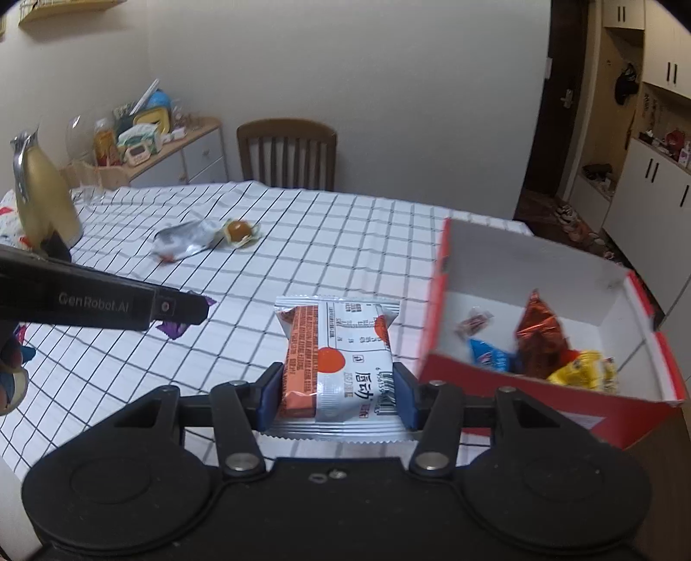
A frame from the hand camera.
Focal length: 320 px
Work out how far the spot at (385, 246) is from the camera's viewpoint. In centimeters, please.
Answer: 49.7 cm
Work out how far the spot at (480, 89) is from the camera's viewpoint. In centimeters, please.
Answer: 92.3 cm
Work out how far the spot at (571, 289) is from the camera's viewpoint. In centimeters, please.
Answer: 34.8 cm
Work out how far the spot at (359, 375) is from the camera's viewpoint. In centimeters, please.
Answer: 13.2 cm
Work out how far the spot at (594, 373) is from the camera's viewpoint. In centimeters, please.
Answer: 20.6 cm
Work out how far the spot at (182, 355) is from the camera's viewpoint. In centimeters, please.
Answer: 33.5 cm
